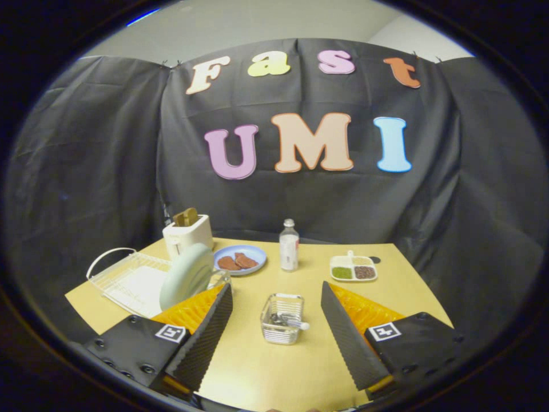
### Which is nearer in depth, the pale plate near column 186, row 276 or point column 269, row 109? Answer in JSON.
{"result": "pale plate near column 186, row 276"}

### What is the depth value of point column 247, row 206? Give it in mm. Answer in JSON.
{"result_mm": 969}

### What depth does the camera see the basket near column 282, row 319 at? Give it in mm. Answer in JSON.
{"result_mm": 337}

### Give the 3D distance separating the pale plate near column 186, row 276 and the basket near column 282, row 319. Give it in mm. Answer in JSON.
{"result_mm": 230}

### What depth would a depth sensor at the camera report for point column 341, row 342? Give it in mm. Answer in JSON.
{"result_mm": 75}

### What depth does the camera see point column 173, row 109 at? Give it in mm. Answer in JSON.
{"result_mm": 868}

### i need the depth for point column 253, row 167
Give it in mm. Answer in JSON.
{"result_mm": 888}

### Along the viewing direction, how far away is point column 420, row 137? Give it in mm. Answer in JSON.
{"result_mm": 606}

